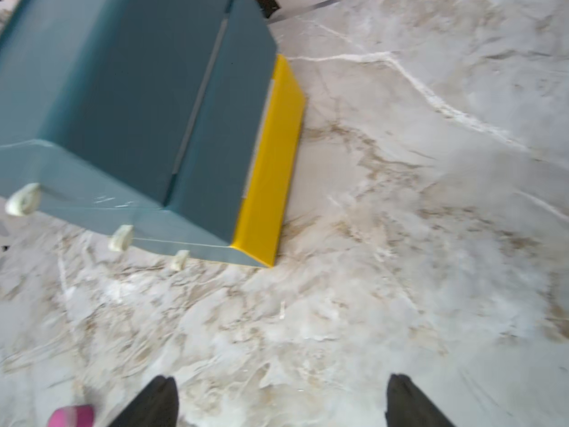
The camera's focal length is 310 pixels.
Along the camera's viewing axis, the surface at (255, 71) is 280 mm out.
Given the surface at (528, 353) and the surface at (331, 404), the farther one from the lens is the surface at (331, 404).
The z-distance from the camera to the surface at (435, 385) is 225 mm.
